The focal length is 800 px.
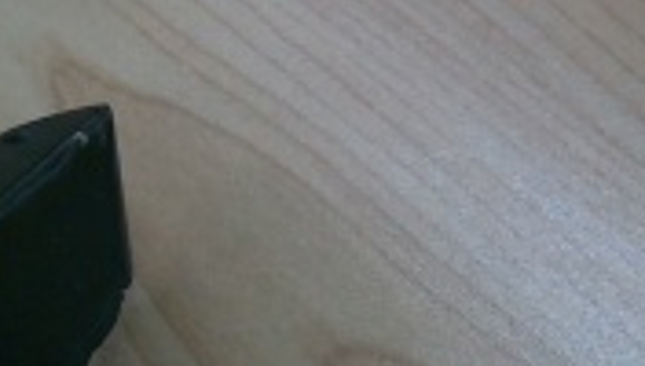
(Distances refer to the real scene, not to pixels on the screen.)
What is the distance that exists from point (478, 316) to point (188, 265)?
0.123ft

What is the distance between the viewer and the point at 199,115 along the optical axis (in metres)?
0.12

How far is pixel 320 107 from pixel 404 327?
0.03 meters

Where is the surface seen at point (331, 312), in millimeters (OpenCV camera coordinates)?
(2, 16, 104)

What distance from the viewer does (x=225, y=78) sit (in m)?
0.12

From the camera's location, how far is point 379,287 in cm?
10.4

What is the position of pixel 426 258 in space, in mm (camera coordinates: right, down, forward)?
(14, 10, 104)

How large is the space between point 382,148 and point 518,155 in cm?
1.9

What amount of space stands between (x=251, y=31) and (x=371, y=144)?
0.03 metres

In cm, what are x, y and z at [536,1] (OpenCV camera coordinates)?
(3.2, -2.7, 11.4)

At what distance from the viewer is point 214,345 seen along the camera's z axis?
0.10 meters

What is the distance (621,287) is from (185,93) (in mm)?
65

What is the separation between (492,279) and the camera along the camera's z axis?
4.02 inches

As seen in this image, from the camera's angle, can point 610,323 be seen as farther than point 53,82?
No

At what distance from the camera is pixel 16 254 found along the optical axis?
0.235ft

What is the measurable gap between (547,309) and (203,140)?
0.169 feet

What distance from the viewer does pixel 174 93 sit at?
4.58 inches

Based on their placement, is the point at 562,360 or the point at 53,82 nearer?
the point at 562,360

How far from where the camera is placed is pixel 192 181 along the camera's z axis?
4.40 inches

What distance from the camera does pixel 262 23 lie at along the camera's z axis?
0.12 metres
